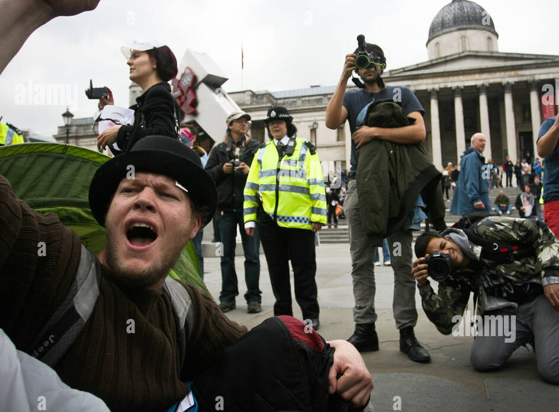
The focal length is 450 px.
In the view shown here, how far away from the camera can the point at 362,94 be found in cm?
356

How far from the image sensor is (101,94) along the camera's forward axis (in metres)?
3.81

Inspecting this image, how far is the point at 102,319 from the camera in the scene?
1.22 m

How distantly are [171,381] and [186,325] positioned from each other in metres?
0.22

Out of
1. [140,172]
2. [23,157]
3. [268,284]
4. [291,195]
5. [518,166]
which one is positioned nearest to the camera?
[140,172]

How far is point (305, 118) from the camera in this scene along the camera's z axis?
44.8 metres

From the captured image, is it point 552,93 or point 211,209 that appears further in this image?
point 552,93

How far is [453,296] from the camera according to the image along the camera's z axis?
2838mm

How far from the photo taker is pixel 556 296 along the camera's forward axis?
2530 mm

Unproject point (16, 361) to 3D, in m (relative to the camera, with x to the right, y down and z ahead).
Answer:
(-0.50, 0.30, 0.90)

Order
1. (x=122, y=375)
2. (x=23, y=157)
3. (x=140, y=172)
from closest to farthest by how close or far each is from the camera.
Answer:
(x=122, y=375) → (x=140, y=172) → (x=23, y=157)

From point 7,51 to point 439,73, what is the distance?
43290 millimetres

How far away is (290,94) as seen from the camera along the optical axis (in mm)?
58322

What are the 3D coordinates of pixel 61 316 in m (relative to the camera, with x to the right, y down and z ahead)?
(-0.53, 0.27, 1.15)

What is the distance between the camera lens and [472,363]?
9.00 feet

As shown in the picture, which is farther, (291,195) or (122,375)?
(291,195)

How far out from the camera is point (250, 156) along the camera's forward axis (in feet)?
17.6

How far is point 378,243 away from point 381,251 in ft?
19.4

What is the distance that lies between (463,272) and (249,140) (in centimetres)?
354

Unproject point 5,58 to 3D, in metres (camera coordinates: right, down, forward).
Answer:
(-0.56, -0.30, 0.96)

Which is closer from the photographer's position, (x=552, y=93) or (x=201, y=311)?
(x=201, y=311)

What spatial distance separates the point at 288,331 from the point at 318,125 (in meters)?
43.3

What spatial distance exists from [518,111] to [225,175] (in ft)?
147
